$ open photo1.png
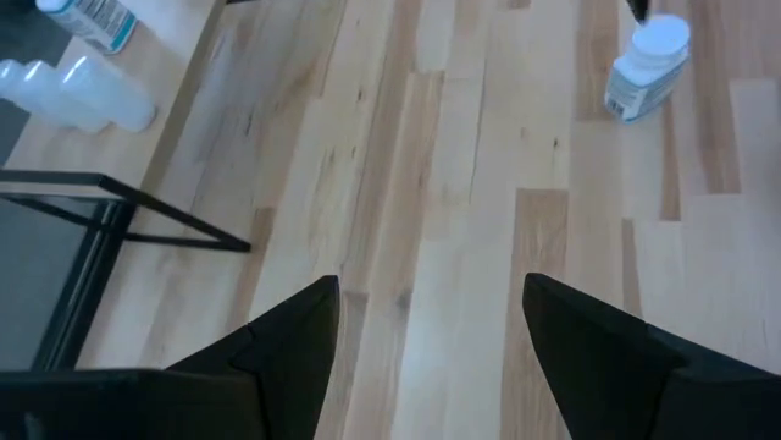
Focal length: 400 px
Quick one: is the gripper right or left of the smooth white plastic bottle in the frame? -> right
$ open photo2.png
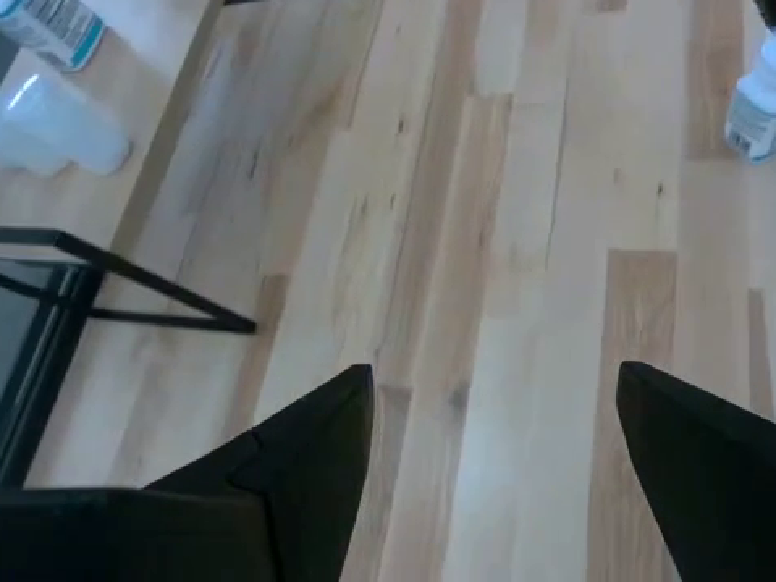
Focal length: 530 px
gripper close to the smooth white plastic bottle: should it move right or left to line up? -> left
